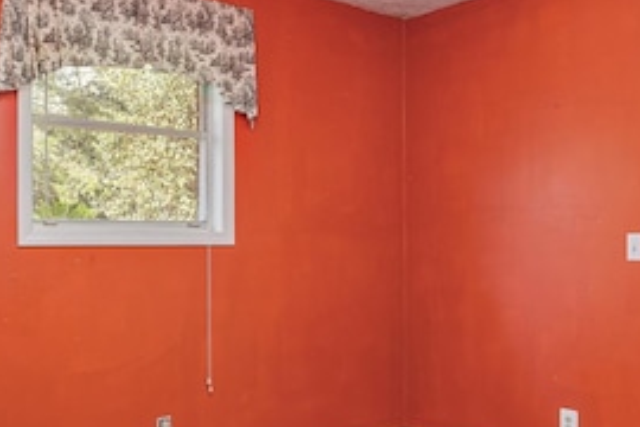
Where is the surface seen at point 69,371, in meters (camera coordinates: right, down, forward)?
(-1.02, 0.64, 3.05)

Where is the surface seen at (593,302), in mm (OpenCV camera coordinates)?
(1212, 397, 3365)

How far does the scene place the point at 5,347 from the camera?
9.46ft

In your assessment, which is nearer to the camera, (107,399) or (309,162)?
(107,399)

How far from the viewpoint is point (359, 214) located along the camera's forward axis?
13.4ft

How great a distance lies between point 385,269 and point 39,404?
78.2 inches

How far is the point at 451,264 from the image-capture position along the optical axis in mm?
4038

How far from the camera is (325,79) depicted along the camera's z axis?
3.96 m

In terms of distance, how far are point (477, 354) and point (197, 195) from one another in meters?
1.63

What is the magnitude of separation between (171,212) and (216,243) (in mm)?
252

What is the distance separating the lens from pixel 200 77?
341 centimetres

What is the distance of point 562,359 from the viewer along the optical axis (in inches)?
137

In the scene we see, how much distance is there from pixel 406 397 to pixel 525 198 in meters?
1.37

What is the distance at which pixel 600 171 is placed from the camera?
3357mm

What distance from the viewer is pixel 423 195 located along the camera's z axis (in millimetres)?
4208

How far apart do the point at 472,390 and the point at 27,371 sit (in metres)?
2.18

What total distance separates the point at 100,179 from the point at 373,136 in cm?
157

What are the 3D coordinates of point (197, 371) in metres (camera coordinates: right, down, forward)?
(-0.56, 0.72, 3.43)

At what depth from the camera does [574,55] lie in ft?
11.4

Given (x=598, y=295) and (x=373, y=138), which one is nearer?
(x=598, y=295)
